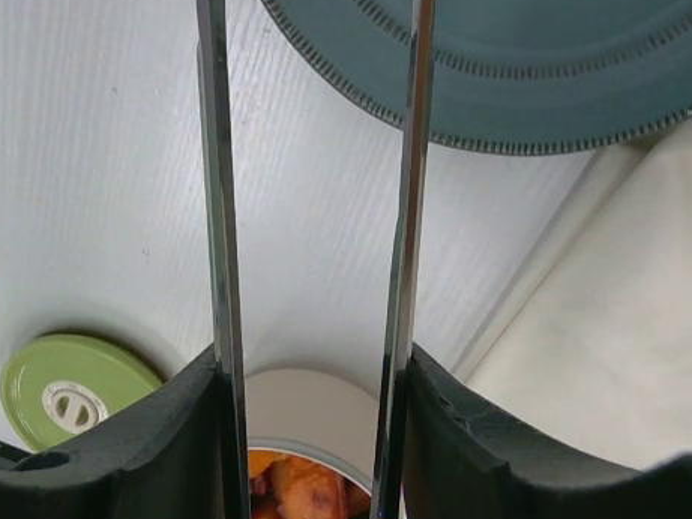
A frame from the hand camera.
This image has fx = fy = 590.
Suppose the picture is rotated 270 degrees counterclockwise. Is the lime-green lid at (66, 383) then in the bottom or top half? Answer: top
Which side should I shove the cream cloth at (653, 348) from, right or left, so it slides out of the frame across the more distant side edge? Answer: right
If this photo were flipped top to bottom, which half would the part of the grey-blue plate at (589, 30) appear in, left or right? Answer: right
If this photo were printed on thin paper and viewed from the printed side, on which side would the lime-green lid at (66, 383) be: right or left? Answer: left
